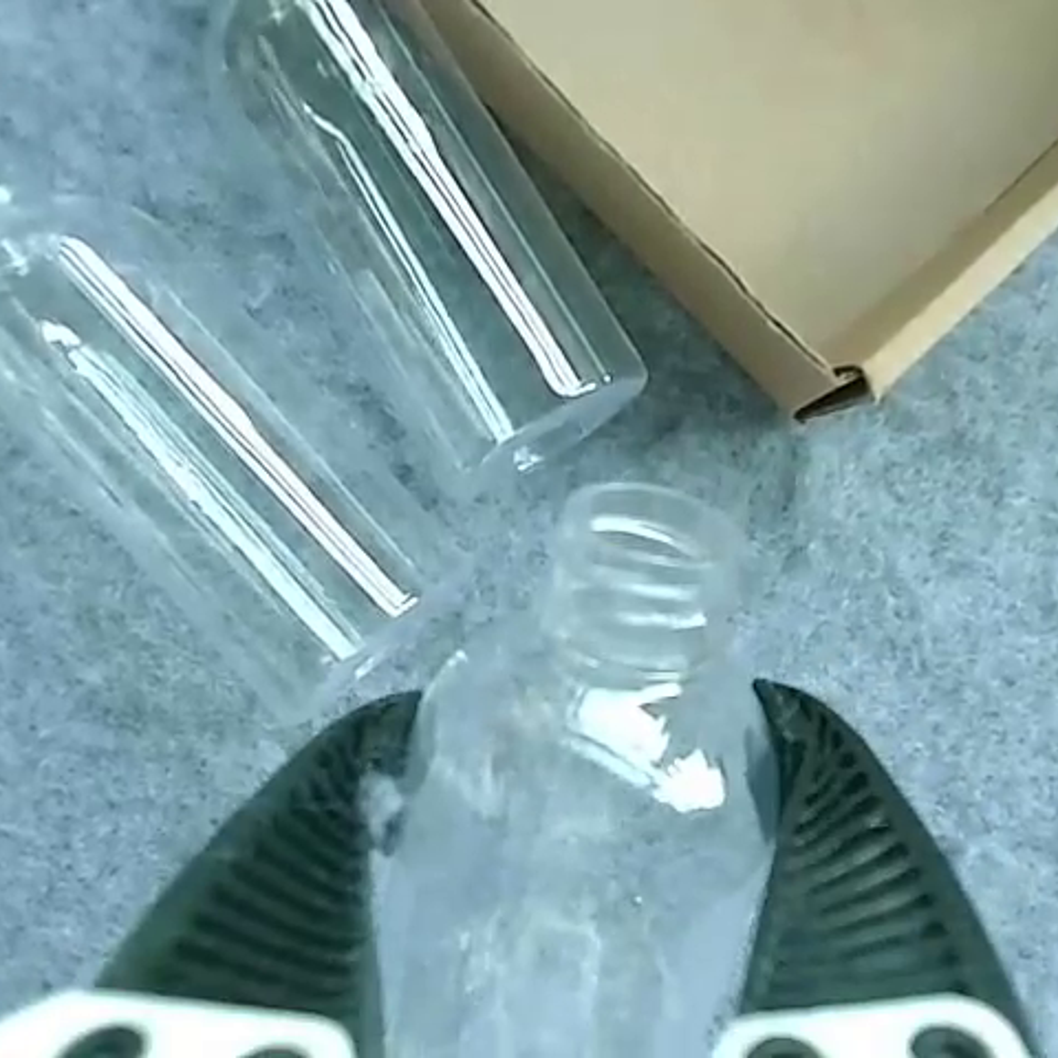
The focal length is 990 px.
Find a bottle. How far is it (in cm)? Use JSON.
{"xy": [303, 567], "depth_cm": 19.1}
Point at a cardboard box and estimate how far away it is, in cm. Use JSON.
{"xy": [832, 170], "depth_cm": 20.2}
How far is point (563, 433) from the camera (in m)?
0.189
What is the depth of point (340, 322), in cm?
19.4
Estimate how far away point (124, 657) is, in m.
0.188
